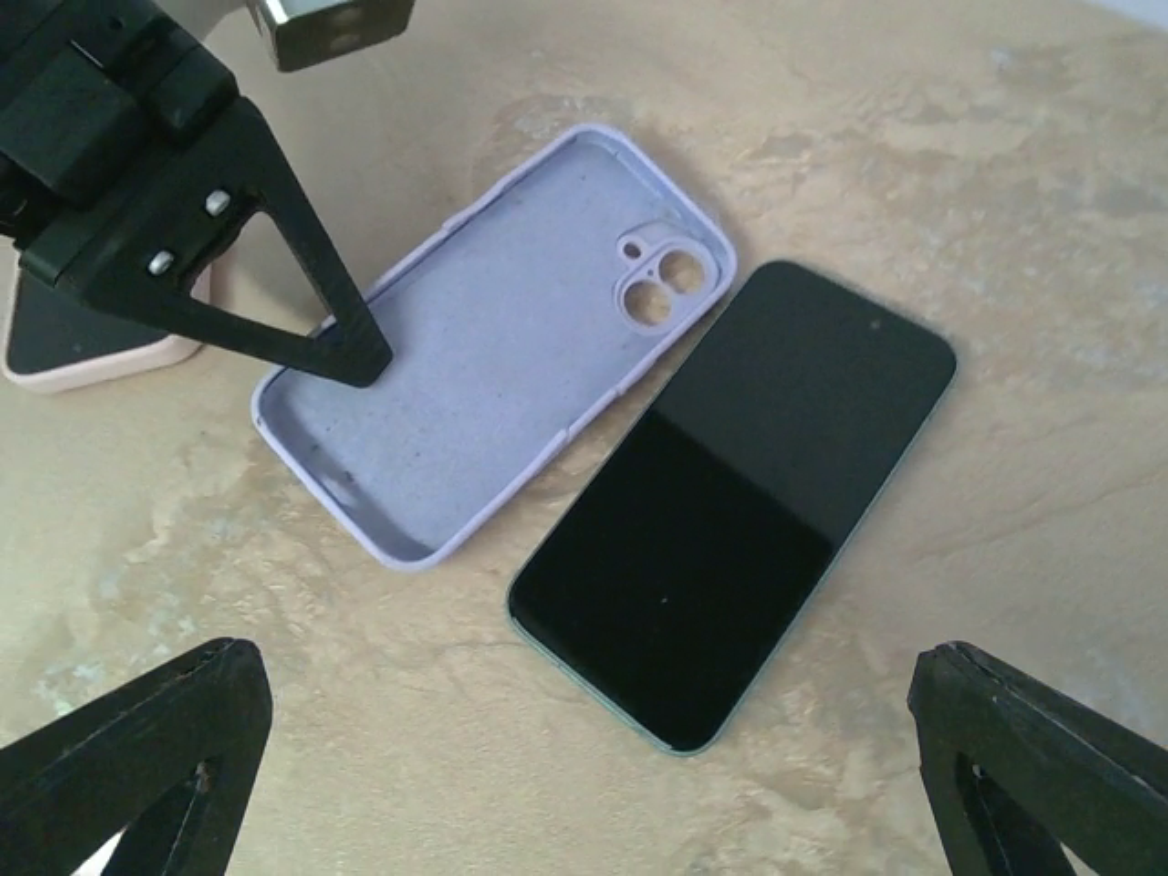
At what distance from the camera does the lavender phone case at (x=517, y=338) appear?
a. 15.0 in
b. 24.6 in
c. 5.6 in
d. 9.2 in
d.

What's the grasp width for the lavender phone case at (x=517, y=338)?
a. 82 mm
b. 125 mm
a.

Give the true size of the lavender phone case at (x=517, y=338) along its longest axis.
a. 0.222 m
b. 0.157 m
b.

